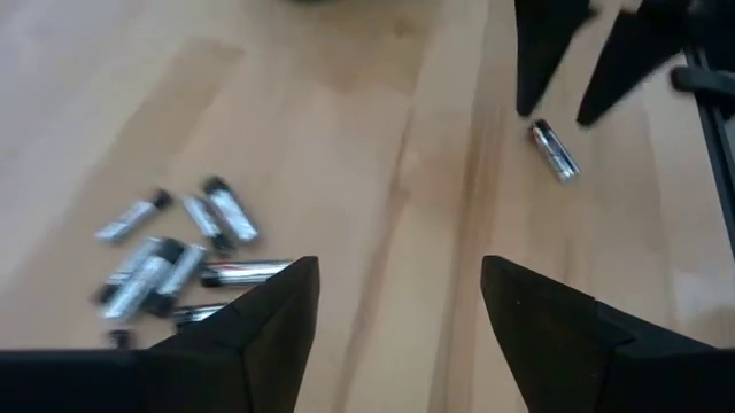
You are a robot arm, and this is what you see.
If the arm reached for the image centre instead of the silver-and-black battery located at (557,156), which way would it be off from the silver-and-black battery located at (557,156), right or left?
Left.
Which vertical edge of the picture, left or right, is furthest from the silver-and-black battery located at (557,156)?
Left.
